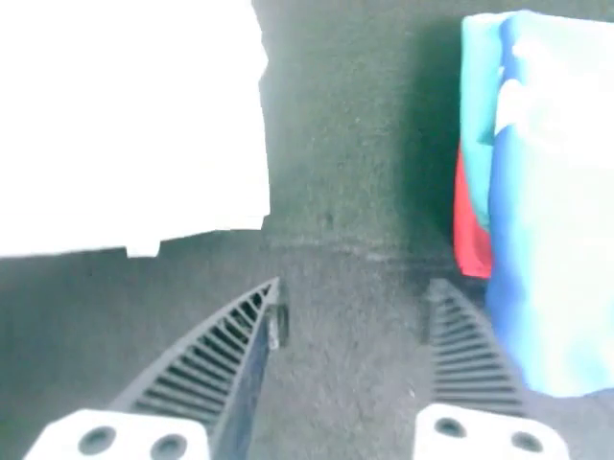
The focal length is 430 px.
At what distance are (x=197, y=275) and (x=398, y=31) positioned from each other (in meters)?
0.179

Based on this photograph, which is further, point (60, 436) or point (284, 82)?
point (284, 82)

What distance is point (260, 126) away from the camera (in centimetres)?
23.1

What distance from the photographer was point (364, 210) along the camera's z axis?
0.762 feet

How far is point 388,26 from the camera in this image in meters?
0.254

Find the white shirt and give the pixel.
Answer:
(126, 126)

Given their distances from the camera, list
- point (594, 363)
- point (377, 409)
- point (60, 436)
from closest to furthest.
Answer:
1. point (60, 436)
2. point (594, 363)
3. point (377, 409)

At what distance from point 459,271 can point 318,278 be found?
73mm

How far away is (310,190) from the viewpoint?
0.765 feet

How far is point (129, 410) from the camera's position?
80 mm

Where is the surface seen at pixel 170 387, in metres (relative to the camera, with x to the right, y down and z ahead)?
(-0.026, 0.033, 0.087)

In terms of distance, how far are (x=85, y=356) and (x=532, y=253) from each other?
0.207m

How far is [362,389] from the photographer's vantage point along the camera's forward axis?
21.7 cm

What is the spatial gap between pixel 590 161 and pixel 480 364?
0.123 meters

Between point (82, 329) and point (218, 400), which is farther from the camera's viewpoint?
point (82, 329)

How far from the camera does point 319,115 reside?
242mm

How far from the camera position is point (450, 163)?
23.8 cm

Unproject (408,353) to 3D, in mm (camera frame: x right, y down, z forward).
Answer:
(53, 65, 219)
